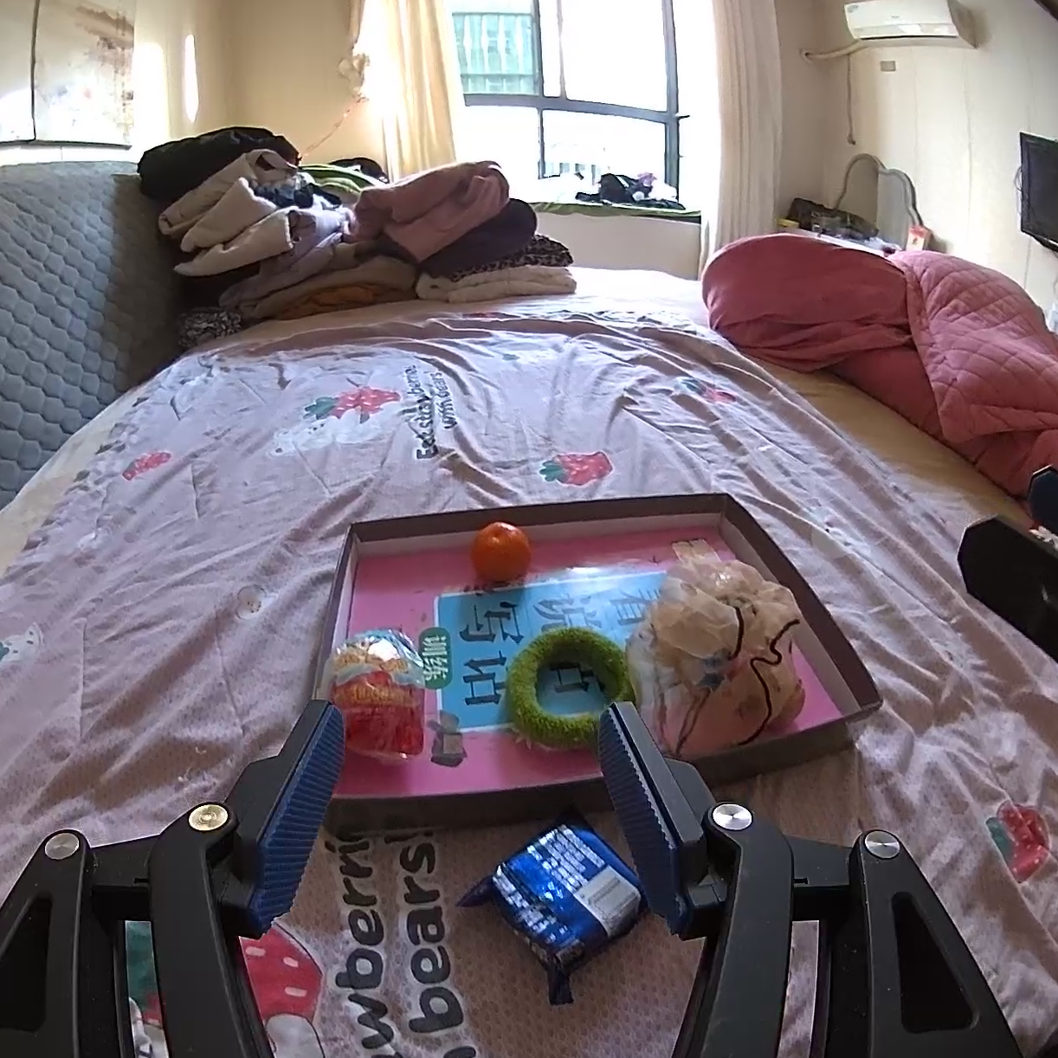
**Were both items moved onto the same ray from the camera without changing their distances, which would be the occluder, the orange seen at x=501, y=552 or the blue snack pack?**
The blue snack pack

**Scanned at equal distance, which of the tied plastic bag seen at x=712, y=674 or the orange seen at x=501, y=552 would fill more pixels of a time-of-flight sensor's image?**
The tied plastic bag

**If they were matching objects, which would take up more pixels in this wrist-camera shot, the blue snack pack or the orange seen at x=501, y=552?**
The blue snack pack

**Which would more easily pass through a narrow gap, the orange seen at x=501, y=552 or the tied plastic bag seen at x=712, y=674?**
The orange

